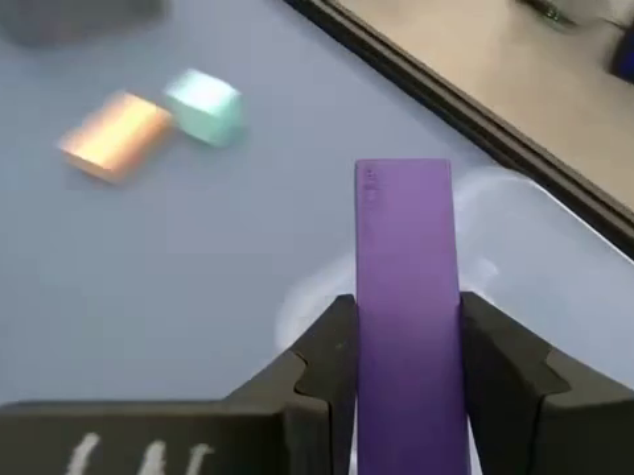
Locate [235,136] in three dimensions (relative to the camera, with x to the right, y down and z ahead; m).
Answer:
(-0.057, -0.071, 0.310)

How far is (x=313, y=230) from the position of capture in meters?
0.268

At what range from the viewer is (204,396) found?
209 mm

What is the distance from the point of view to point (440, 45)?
193.1 centimetres

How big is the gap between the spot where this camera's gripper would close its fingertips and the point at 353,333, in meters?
0.027

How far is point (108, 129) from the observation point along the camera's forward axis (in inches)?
11.06

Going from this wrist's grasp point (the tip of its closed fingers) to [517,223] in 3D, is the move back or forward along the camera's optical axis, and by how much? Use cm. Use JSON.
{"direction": "forward", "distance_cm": 9.5}

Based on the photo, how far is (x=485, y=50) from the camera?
1.937 m

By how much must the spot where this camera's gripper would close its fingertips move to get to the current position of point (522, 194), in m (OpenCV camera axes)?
(0.075, -0.039, 0.084)

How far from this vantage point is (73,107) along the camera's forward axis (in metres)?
0.315

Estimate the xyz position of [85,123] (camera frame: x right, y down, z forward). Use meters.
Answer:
(-0.158, -0.078, 0.308)

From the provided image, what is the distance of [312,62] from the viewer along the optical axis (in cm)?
36.6

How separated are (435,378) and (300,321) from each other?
146mm

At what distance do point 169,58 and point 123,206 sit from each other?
0.492 feet

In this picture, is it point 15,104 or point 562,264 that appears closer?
point 562,264

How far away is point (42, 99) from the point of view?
1.040 ft

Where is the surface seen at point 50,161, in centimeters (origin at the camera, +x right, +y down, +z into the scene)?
(-16.8, -4.8, 28.6)

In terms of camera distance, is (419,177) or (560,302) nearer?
(419,177)

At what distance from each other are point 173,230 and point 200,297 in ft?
0.162

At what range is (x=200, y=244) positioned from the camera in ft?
0.845

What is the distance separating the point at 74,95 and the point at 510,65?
201.5cm

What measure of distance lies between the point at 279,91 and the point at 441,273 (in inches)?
10.90

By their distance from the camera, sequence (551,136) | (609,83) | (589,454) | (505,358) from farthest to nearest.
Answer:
(609,83) → (551,136) → (505,358) → (589,454)

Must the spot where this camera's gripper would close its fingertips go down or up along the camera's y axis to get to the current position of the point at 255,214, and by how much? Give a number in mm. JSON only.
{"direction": "up", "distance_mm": 34}

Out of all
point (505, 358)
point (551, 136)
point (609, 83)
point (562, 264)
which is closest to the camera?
point (505, 358)

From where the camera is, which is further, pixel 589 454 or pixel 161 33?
pixel 161 33
